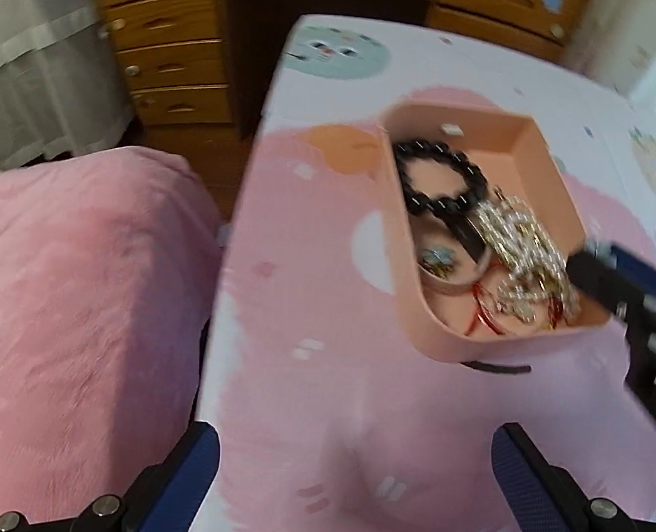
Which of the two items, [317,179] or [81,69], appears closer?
[317,179]

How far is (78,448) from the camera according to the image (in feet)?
1.04

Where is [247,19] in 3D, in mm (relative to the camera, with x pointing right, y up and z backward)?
(-231, 701, -907)

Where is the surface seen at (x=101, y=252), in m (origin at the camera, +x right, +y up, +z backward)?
(-0.275, 0.026, -0.413)

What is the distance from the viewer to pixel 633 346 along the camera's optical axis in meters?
0.09

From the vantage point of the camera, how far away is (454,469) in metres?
0.19

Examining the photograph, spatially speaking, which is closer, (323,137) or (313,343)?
(313,343)

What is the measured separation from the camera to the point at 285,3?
769 millimetres

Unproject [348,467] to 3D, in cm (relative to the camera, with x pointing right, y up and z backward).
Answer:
(1.0, -10.8, -18.8)

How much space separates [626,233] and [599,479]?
223mm

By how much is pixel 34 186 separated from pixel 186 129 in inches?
31.71

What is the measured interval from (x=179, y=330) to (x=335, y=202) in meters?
0.33

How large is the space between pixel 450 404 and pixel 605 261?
0.12m

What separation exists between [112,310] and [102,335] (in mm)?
32

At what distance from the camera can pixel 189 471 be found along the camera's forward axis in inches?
3.36

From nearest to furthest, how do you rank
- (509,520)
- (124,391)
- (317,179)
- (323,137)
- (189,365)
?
1. (509,520)
2. (317,179)
3. (323,137)
4. (124,391)
5. (189,365)

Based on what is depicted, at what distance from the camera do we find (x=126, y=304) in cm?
41.5

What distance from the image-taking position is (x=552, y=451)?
19.0 cm

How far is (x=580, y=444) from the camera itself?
0.628 feet

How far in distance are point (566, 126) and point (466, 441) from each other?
348 mm

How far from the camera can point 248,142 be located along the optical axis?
1.17m

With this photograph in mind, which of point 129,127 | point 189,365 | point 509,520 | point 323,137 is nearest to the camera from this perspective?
point 509,520

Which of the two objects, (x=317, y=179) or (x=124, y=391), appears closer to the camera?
(x=317, y=179)
